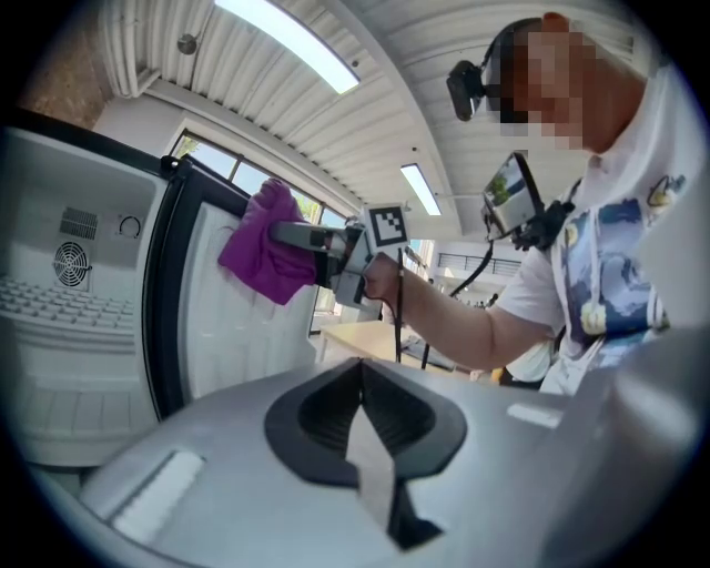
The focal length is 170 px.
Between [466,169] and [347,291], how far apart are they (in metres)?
2.306

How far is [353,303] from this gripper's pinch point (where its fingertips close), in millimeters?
126

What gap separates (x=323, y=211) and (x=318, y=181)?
634 millimetres

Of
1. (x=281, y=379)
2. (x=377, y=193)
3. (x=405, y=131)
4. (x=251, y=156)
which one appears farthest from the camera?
(x=377, y=193)

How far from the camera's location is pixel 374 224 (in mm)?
209

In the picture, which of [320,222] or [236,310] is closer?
[236,310]

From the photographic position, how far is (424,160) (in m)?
1.676

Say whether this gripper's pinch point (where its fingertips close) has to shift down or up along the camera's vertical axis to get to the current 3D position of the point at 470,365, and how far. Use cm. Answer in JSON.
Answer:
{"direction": "down", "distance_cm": 10.4}

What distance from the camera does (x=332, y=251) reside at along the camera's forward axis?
218mm

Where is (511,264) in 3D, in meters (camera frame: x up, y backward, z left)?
(0.338, -3.129, -3.686)

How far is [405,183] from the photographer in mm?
2257

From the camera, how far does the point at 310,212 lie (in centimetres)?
280.2

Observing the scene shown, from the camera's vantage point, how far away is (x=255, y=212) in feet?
0.602

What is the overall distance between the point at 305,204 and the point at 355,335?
2454mm

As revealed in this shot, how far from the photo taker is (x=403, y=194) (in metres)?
2.577

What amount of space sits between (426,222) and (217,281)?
3891mm

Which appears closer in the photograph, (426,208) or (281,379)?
(281,379)

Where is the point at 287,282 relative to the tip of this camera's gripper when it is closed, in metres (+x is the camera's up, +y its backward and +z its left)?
(0.048, -0.123, 0.107)

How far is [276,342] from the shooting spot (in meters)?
0.321

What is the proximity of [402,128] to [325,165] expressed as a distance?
4.274ft

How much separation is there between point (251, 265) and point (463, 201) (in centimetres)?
296.0

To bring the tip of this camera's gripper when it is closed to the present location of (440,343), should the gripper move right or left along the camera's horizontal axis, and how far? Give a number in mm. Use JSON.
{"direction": "right", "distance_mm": 134}

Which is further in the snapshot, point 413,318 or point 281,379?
point 413,318

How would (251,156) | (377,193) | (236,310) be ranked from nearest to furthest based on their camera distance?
(236,310) < (251,156) < (377,193)

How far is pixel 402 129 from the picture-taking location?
1320 mm

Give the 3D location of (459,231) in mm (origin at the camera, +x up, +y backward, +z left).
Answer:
(921, -2886, -2004)

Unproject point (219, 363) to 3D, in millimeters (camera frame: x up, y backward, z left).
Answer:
(-125, -192, 202)
